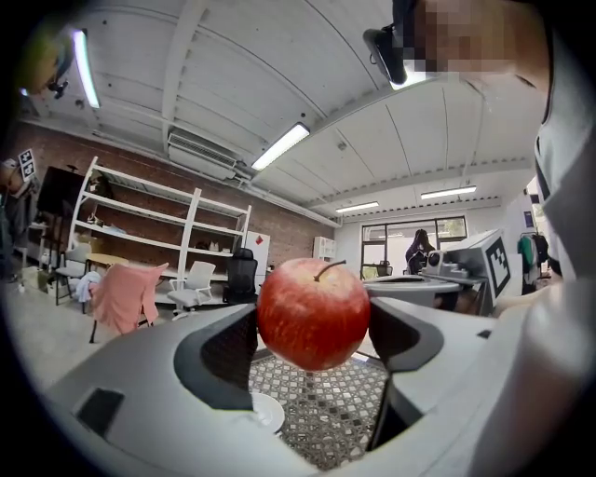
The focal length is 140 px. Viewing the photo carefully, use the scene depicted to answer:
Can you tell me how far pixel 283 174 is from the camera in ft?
9.316

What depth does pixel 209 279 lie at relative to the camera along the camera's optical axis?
1621 millimetres

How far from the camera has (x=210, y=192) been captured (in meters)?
2.441

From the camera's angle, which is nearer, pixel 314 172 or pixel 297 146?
pixel 297 146

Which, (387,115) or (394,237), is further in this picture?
(394,237)

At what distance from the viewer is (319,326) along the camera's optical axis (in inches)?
3.22

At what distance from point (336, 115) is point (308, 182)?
180.2 centimetres

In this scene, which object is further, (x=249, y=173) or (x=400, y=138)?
(x=249, y=173)

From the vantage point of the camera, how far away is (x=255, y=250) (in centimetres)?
257.4

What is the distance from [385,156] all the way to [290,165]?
5.590 feet

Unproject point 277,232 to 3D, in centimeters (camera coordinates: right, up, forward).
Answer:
(-78.3, 7.7, 365.4)

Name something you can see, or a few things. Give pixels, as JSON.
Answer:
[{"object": "wire-mesh table", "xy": [328, 424]}, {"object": "plate", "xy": [265, 411]}]

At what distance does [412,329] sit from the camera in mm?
68

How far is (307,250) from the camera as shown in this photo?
14.670 feet

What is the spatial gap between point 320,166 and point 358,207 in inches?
58.12

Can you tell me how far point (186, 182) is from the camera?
2.082 metres

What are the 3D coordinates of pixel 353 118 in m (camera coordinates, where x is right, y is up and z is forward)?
(0.515, 1.317, 1.269)

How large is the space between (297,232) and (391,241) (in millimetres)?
3087
